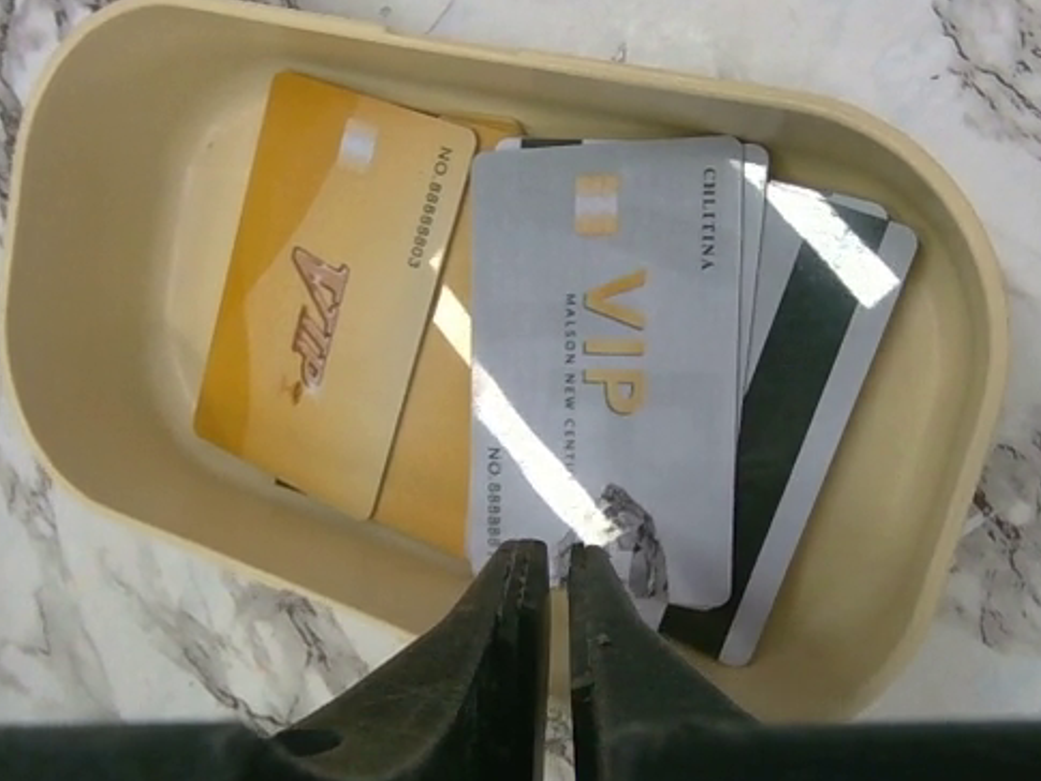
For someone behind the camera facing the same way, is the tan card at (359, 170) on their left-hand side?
yes
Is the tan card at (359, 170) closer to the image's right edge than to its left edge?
no
